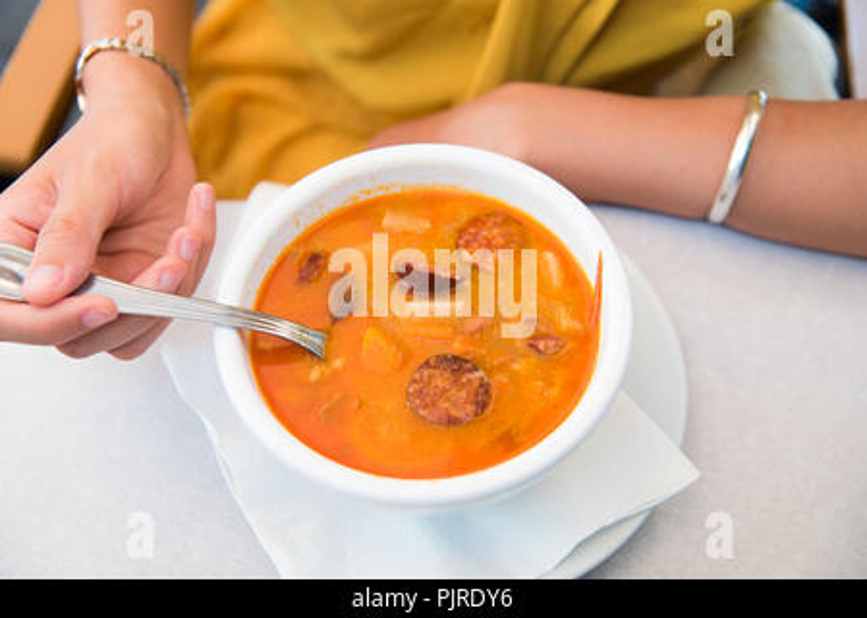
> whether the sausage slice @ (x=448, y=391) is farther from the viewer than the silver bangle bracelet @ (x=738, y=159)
No
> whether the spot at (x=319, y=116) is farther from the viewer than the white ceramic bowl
Yes
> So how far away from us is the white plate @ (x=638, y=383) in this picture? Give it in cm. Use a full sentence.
The depth of the white plate @ (x=638, y=383) is 44.7 cm.
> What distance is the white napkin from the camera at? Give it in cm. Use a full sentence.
Relative to the camera, the white napkin sits at a depth of 42.1 cm.
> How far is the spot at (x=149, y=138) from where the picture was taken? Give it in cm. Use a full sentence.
The spot at (x=149, y=138) has a depth from the camera of 46.9 cm.
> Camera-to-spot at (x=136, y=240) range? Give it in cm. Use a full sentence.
The spot at (x=136, y=240) sits 46.6 cm from the camera.
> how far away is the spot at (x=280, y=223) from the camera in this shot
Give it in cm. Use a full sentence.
The scene depth at the spot at (x=280, y=223) is 43.1 cm.
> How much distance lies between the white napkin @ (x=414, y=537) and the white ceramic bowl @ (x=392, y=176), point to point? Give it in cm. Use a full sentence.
The distance from the white napkin @ (x=414, y=537) to the white ceramic bowl @ (x=392, y=176) is 14.1 cm.
